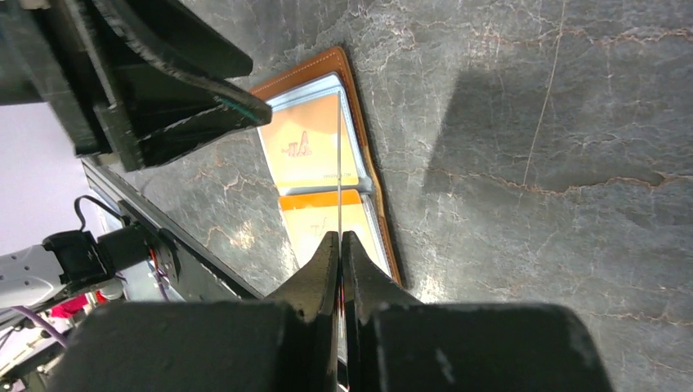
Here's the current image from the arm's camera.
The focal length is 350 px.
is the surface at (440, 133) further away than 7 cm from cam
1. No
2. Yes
2
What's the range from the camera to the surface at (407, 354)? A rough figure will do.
3 cm
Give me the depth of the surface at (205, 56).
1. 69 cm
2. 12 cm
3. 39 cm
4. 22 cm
4
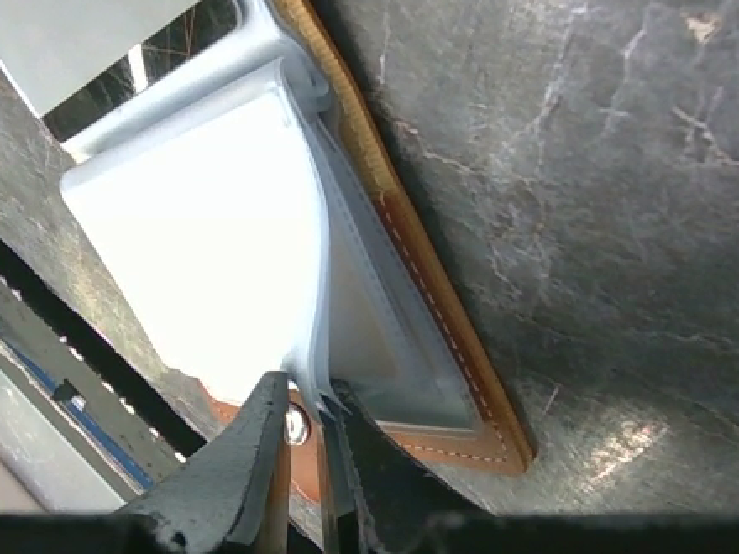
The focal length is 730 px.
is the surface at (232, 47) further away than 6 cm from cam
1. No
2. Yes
2
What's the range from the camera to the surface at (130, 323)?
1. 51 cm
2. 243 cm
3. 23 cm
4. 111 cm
3
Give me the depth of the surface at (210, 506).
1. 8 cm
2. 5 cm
1
